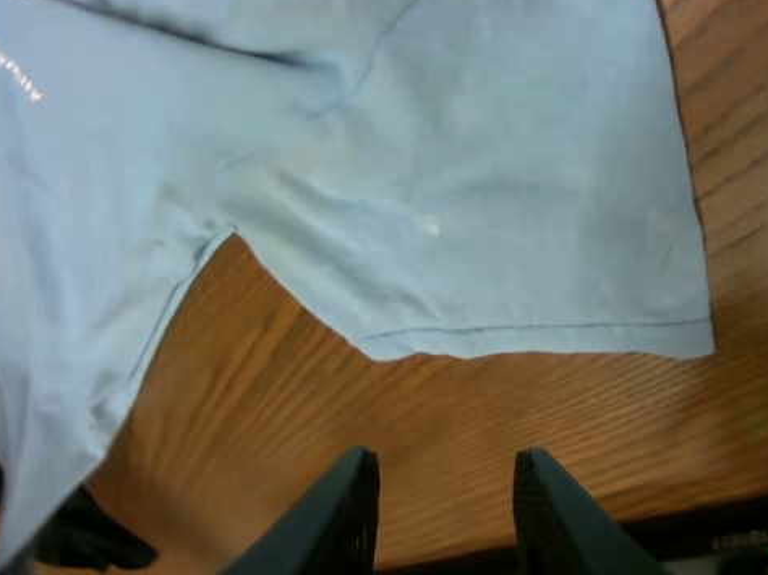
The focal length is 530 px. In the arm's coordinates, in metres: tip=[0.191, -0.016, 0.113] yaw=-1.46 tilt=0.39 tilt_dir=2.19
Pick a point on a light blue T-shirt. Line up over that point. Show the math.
Light blue T-shirt: pixel (425, 138)
Spot straight below the gripper: (561, 194)
Error right in the image ≈ -0.053 m
Error up in the image ≈ 0.013 m
Image right, in the arm's axes = (cos(yaw), sin(yaw)) = (cos(-1.46), sin(-1.46)) = (0.111, -0.994)
Image up, in the arm's axes = (-sin(yaw), cos(yaw)) = (0.994, 0.111)
Move = error right · image right + error up · image up = -0.053 · (0.111, -0.994) + 0.013 · (0.994, 0.111) = (0.007, 0.054) m
Target = tip + move = (0.191, -0.016) + (0.007, 0.054) = (0.198, 0.038) m
Length of the move = √(0.007² + 0.054²) = 0.054 m
Lined up before the move (within 0.02 m)? 0.054 ≥ 0.02, so no
